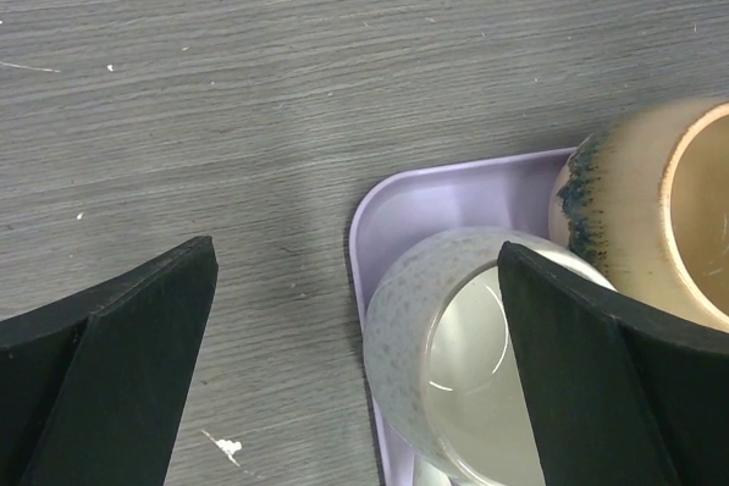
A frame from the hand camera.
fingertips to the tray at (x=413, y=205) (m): 0.094
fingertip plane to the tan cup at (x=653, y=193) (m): 0.022
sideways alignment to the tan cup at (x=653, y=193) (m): right: 0.102
